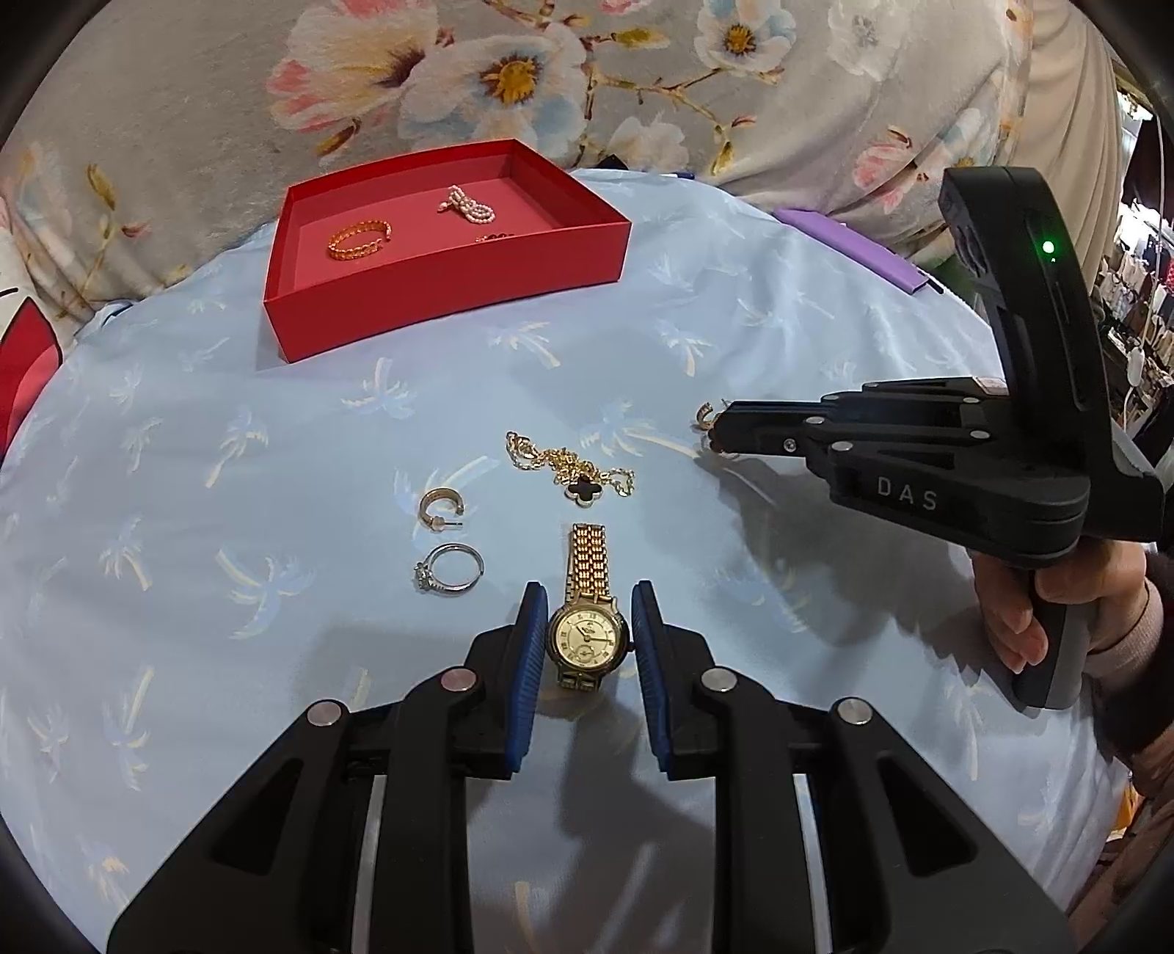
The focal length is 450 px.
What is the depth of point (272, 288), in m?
0.211
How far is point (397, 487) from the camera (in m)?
0.175
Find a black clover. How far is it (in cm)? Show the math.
Position in the image: (569, 466)
Opposite edges: (509, 456), (628, 495)
Apparent size = √((628 - 509)² + (495 - 456)²) = 125 px
True size ≈ 5.3 cm
Depth = focal length × true size / apparent size = 450 × 5.3 / 125 = 19.1 cm
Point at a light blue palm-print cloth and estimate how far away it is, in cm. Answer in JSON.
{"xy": [220, 660], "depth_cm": 11.2}
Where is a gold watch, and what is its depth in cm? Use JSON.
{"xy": [588, 632], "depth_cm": 11.0}
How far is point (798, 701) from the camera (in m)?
0.128
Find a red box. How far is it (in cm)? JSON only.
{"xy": [440, 293], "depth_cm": 25.0}
